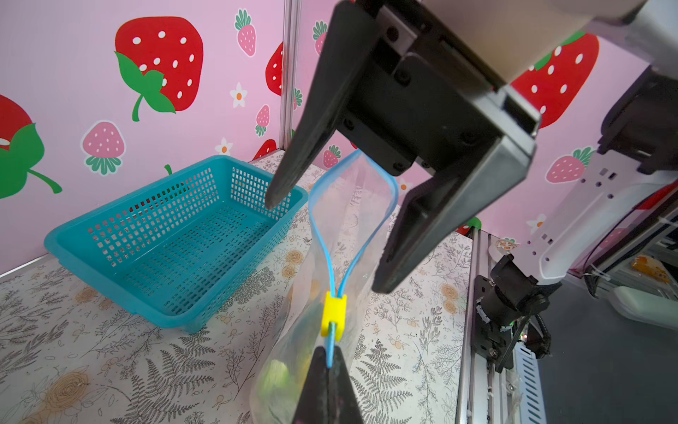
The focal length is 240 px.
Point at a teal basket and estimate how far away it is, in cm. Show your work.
Location: (166, 249)
Opposite edges: (109, 298), (234, 159)
Span in pixels = sqrt((234 - 109)^2 + (298 - 159)^2) = 187 px
True span ≈ 36.5 cm
Distance from the camera = focal length * true span / span in pixels = 240 * 36.5 / 187 = 46.8 cm
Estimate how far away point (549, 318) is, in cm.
53.4
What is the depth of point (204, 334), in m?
0.383
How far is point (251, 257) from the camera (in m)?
0.378
